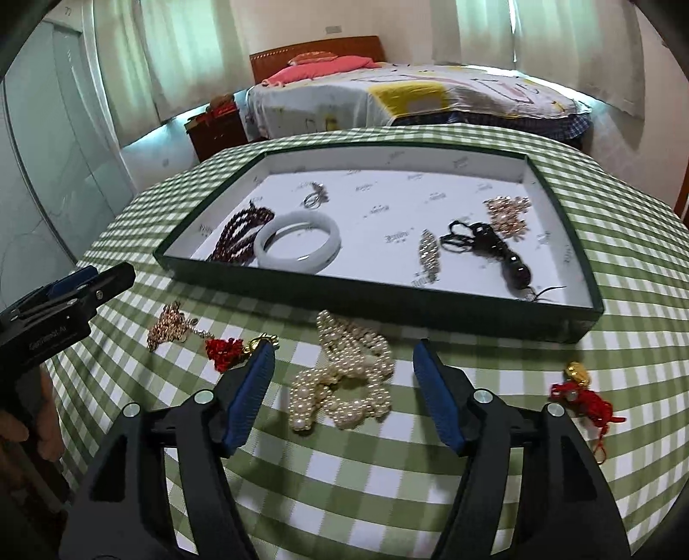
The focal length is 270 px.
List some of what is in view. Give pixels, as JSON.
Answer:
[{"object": "green-and-white checked tablecloth", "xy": [625, 241]}, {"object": "white jade-like bangle", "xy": [297, 244]}]

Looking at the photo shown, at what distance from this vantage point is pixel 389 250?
7.58 inches

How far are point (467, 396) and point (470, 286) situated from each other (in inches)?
3.86

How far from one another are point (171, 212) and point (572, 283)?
477mm

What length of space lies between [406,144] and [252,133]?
93.02 inches

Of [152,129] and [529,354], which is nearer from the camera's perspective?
[529,354]

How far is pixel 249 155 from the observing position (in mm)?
439

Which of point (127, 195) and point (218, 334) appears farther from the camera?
point (127, 195)

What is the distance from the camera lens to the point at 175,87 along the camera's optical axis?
1.456 metres

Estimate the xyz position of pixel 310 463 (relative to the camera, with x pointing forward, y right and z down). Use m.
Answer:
(0.102, -0.016, 0.088)

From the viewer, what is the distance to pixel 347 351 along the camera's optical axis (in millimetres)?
137

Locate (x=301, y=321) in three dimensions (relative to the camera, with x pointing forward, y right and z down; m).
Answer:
(0.163, -0.027, 0.027)

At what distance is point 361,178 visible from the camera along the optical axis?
281 millimetres

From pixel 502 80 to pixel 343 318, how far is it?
1.384 meters

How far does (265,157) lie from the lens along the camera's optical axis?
12.65 inches

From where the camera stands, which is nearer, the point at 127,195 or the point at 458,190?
the point at 458,190

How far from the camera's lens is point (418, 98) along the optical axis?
51.2 cm

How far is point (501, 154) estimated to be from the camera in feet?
0.747
